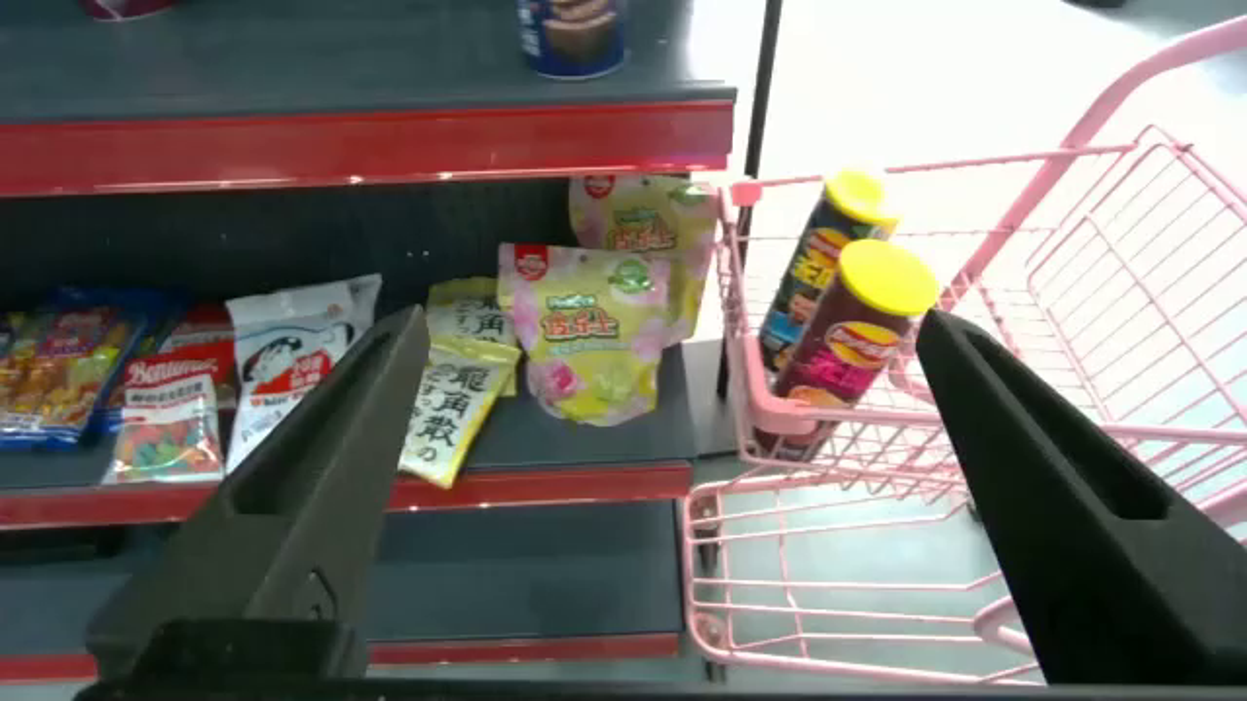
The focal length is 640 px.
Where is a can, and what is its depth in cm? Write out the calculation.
Position in the image: (573, 45)
Opposite edges: (521, 39), (624, 39)
Size in the image = 624 - 521 = 103 px
Real size ≈ 6.2 cm
Depth = focal length * real size / size in the image = 640 * 6.2 / 103 = 38.5 cm
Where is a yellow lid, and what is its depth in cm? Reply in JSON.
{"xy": [889, 281], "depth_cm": 42.8}
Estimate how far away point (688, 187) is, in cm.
71.5
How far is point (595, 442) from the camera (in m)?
0.710
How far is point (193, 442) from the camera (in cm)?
69.9
